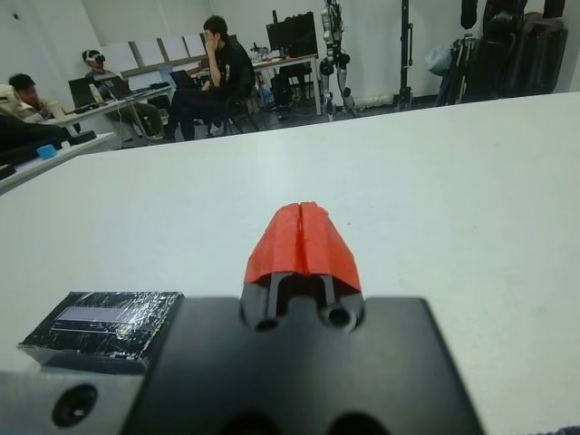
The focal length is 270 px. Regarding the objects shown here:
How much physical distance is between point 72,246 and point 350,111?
3.155m

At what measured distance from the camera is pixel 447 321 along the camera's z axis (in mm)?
173

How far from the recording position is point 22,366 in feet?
0.667

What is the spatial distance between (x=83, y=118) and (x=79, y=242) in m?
2.056

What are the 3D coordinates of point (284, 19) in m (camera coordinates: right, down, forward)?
(-0.162, -2.369, 2.958)

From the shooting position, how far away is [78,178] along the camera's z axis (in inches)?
23.73

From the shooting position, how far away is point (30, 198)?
555 mm

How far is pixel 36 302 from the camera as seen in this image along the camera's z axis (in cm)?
26.8

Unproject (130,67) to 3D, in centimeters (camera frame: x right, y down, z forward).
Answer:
(-202.3, -200.4, 320.7)

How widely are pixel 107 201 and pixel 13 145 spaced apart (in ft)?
2.493

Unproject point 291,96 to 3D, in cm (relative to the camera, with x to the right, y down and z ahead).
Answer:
(-9.8, -180.0, 352.0)

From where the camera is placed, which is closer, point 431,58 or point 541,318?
point 541,318

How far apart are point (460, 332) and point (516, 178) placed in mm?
225

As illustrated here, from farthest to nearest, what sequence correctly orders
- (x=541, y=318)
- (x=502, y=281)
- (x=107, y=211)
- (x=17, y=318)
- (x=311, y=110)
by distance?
(x=311, y=110) → (x=107, y=211) → (x=17, y=318) → (x=502, y=281) → (x=541, y=318)

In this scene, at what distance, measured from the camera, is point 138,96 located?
2.305m

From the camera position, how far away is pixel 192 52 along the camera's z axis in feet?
11.410

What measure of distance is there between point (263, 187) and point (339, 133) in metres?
0.241

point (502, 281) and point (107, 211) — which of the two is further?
point (107, 211)

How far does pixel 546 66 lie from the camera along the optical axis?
181.6 cm

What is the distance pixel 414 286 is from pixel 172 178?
18.36 inches

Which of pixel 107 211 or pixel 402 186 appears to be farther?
pixel 107 211

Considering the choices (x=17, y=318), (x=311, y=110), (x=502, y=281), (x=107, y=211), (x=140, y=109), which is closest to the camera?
(x=502, y=281)

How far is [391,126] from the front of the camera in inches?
20.86
